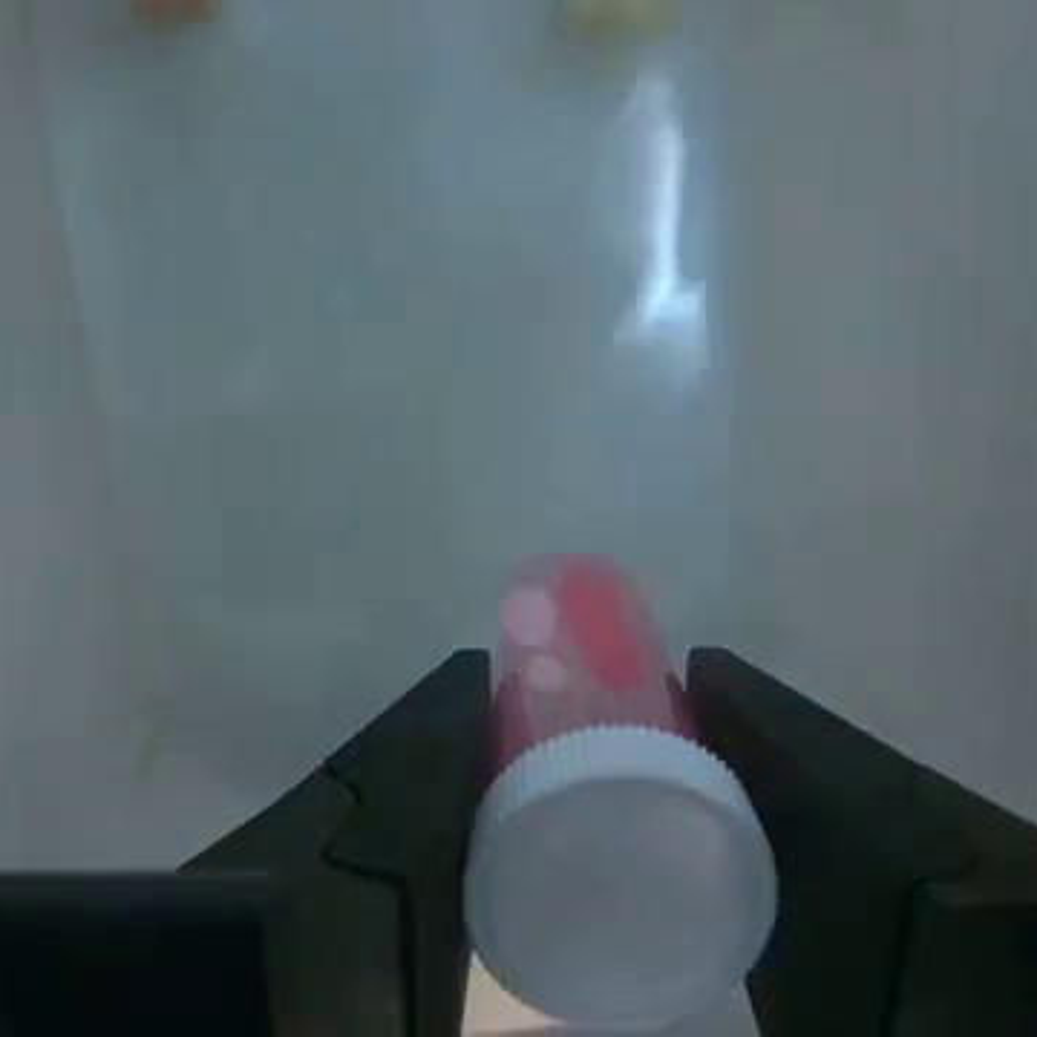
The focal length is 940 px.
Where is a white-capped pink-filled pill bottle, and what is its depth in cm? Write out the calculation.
Location: (591, 793)
Edges: (488, 792), (744, 792)
Size in pixels = 744 - 488 = 256 px
Actual size ≈ 2.0 cm
Distance from the camera = focal length * actual size / size in pixels = 940 * 2.0 / 256 = 7.3 cm
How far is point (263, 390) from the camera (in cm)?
16.8
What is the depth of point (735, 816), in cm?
7.1
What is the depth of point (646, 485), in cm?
17.4
